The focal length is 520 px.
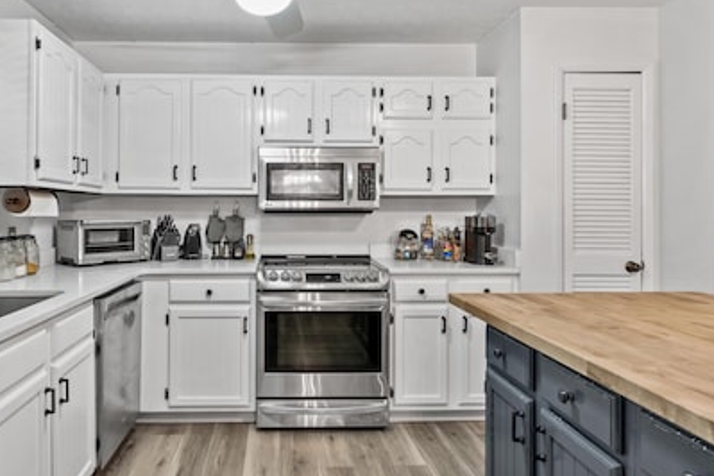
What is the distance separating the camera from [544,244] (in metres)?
3.40

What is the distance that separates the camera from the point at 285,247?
12.3ft

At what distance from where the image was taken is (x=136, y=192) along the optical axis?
11.0ft

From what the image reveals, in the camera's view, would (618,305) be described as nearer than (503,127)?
Yes

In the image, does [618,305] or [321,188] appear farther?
[321,188]

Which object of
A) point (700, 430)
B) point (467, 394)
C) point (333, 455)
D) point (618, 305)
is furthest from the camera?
point (467, 394)

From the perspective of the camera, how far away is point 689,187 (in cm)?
324

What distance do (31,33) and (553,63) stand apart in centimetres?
297

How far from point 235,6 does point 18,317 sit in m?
2.20

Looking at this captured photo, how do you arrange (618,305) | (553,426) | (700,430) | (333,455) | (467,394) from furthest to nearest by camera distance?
(467,394) > (333,455) > (618,305) > (553,426) > (700,430)

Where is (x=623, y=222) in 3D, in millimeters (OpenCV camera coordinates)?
(1625, -105, 3455)

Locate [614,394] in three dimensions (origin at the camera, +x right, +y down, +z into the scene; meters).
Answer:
(0.57, 0.35, 1.26)

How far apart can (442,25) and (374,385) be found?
237 centimetres

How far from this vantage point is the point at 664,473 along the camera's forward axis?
1.11 metres

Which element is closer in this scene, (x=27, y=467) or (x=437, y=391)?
(x=27, y=467)

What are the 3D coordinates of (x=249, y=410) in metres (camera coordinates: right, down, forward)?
(-0.67, 1.04, 3.14)

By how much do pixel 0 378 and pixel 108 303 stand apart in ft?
3.09

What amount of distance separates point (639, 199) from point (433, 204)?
1.26 m

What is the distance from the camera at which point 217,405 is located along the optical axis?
122 inches

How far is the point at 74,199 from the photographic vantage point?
11.5 feet

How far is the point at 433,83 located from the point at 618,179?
4.24 feet

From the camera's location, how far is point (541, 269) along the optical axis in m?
3.41

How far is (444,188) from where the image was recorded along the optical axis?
3.64 meters
